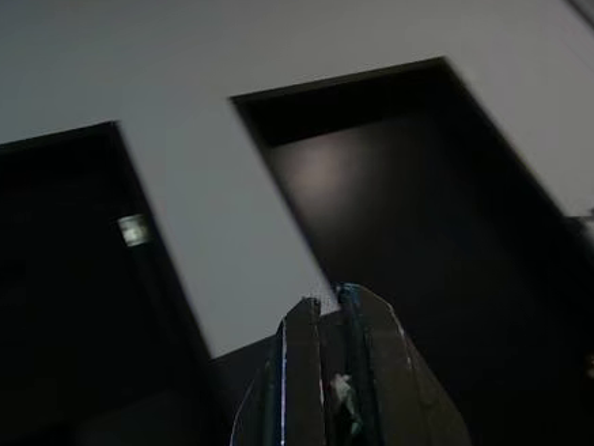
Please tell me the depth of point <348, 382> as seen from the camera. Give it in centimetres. 8.3 centimetres
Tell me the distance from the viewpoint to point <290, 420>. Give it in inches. 2.9 inches
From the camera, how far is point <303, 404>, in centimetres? 7.7 centimetres
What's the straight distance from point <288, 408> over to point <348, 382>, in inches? 0.4 inches
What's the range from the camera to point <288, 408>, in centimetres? 7.7 centimetres
